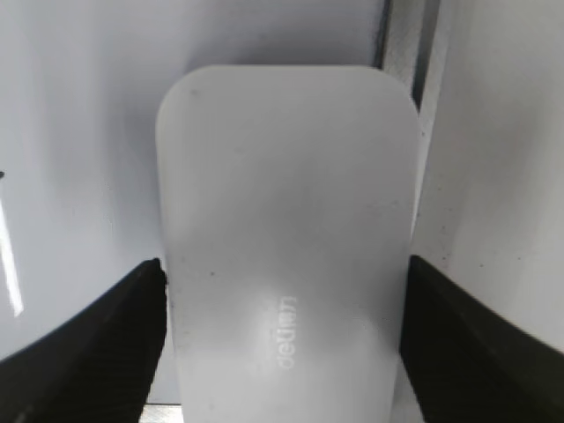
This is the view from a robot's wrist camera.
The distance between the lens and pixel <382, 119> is 3.8 in.
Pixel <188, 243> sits 4.0 in from the camera.
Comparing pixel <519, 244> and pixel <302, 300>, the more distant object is pixel <519, 244>.
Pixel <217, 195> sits 3.9 in from the camera.
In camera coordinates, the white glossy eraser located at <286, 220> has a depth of 4.0 in.
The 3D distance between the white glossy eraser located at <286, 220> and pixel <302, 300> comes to 0.8 in.
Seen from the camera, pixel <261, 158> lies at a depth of 3.9 in.
